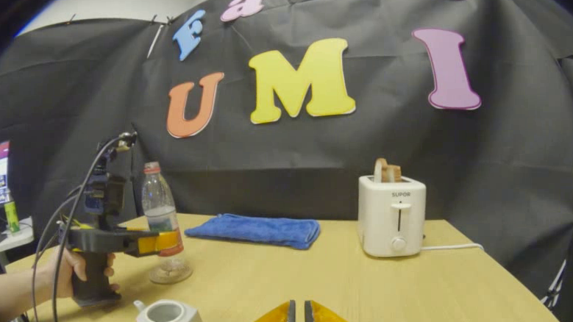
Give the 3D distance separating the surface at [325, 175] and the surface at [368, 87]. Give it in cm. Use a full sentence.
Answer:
Measured in 3D, the distance from the surface at [325, 175] to the surface at [368, 87] is 30.8 centimeters.
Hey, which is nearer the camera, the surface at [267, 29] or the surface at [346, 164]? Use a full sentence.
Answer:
Of the surface at [267, 29] and the surface at [346, 164], the camera is closer to the surface at [346, 164].
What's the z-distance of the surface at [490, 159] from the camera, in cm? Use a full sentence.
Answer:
Seen from the camera, the surface at [490, 159] lies at a depth of 46.0 centimeters.
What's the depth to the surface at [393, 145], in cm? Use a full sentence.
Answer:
From the lens, the surface at [393, 145] is about 57.5 centimeters away.
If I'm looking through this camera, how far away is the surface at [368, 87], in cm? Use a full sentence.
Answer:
In this image, the depth of the surface at [368, 87] is roughly 59.8 centimeters.
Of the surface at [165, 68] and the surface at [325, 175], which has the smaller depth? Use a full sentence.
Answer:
For the surface at [165, 68] versus the surface at [325, 175], closer to the camera is the surface at [325, 175].
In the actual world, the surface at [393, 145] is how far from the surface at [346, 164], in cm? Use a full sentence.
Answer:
The direct distance between the surface at [393, 145] and the surface at [346, 164] works out to 14.2 centimeters.
